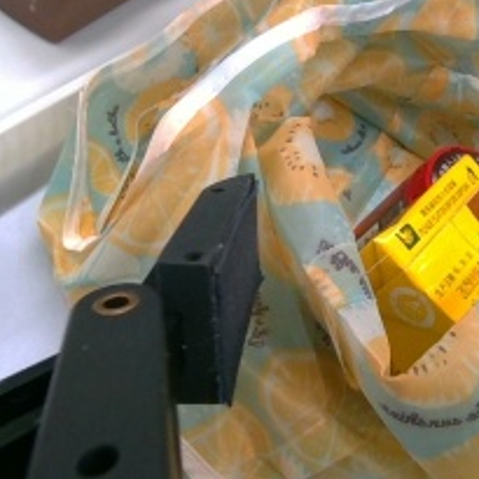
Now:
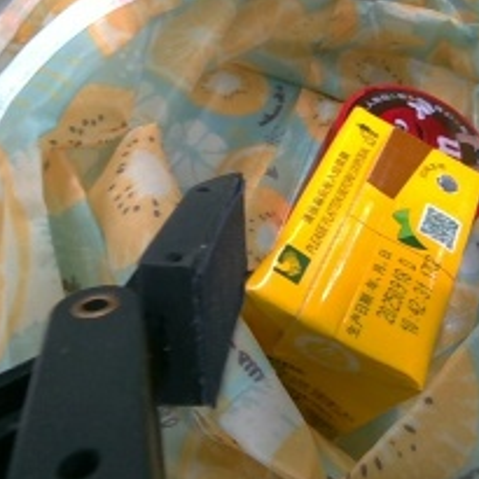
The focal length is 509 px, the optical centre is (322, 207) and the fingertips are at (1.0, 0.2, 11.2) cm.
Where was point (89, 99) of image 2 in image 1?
[275, 88]
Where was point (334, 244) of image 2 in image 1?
[437, 236]
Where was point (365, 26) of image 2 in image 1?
[451, 93]
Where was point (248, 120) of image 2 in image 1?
[333, 146]
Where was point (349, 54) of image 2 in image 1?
[426, 114]
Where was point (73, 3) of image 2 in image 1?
[286, 20]
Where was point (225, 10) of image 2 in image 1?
[347, 53]
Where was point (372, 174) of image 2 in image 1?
[470, 201]
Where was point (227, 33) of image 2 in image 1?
[343, 71]
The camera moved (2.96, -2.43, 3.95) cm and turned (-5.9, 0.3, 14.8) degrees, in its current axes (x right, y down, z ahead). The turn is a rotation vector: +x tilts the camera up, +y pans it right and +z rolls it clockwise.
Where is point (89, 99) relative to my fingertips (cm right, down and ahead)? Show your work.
In image 1: (275, 88)
Lens distortion: small
Corrected for the turn = (275, 88) rotated by (5.9, -0.3, -14.8) degrees = (234, 49)
Shift in x = 234 − 89 = 145 px
Pixels from centre = 234 − 322 = -88 px
Depth = (focal length × move right − pixels from centre × move ahead) ÷ shift = (509 × 2.96 − (-88) × 3.95) ÷ 145 = (1506.64 − (-347.6)) ÷ 145 = 1854.24 ÷ 145 = 12.8 cm
Right of the camera = (x − centre x) × depth ÷ focal length = (89 − 322) × 12.8 ÷ 509 = -5.9 cm
Down from the camera = (y − centre y) × depth ÷ focal length = (99 − 207) × 12.8 ÷ 509 = -2.7 cm
From the fingertips = (right, down, depth) − fingertips = (-5.9, -2.7, 12.8) − (1.0, 0.2, 11.2) = (-6.9, -2.9, 1.6) cm
Between the fingers? no
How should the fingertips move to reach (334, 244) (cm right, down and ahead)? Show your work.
In image 1: (437, 236)
Lens distortion: small
Corrected for the turn = (437, 236) rotated by (5.9, -0.3, -14.8) degrees = (431, 154)
Shift in x = 431 − 334 = 97 px
Pixels from centre = 431 − 322 = 109 px
Depth = (focal length × move right − pixels from centre × move ahead) ÷ shift = (509 × 2.96 − 109 × 3.95) ÷ 97 = (1506.64 − 430.55) ÷ 97 = 1076.09 ÷ 97 = 11.1 cm
Right of the camera = (x − centre x) × depth ÷ focal length = (334 − 322) × 11.1 ÷ 509 = 0.3 cm
Down from the camera = (y − centre y) × depth ÷ focal length = (244 − 207) × 11.1 ÷ 509 = 0.8 cm
From the fingertips = (right, down, depth) − fingertips = (0.3, 0.8, 11.1) − (1.0, 0.2, 11.2) = (-0.7, 0.6, -0.1) cm
Between the fingers? yes
